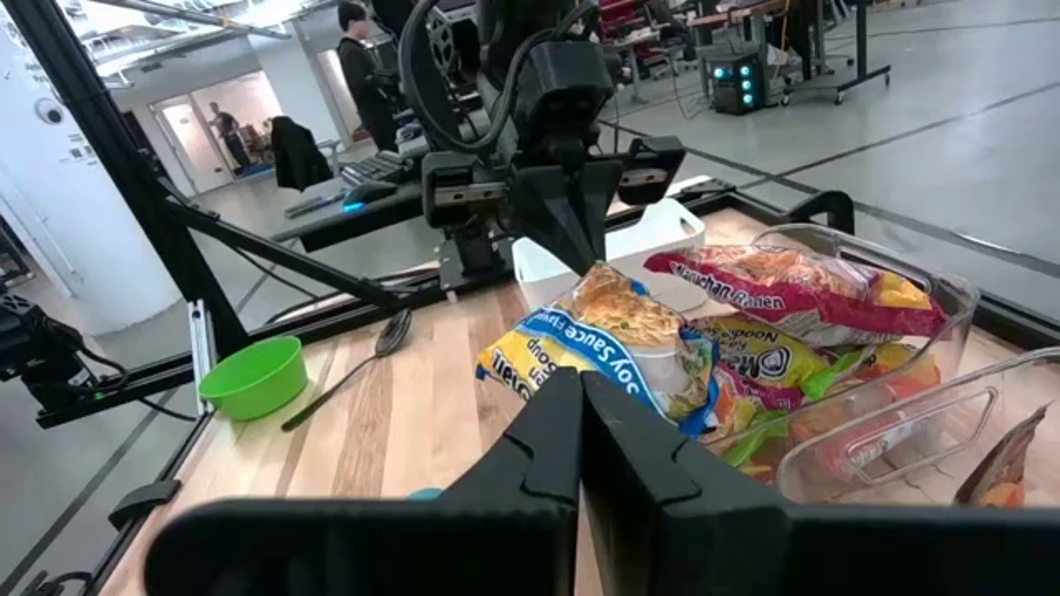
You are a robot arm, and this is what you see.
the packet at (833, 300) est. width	4.4 cm
